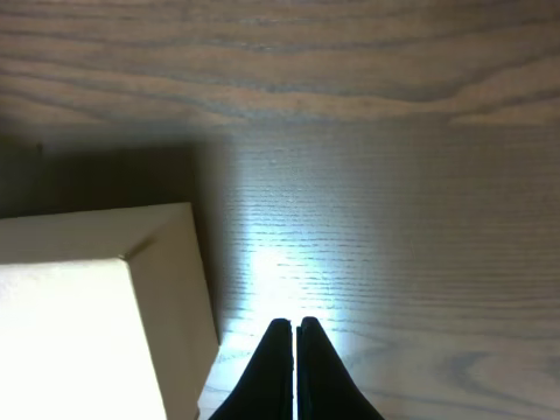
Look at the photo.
- How far does the surface at (526, 400) lie from the point of view of this shot?
- 30.5 centimeters.
- how far between the surface at (261, 266) and the surface at (65, 42)
- 21.3 centimeters.
- Tell me the distance from the viewpoint to the surface at (261, 266).
- 29.9 centimeters.
- what is distance of the surface at (65, 42) to the camera
- 26.7 centimeters.
- What distance is the surface at (106, 86) from the camera at?
- 27.3 centimeters.
- Depth to the surface at (295, 42), please.
- 24.7 centimeters.
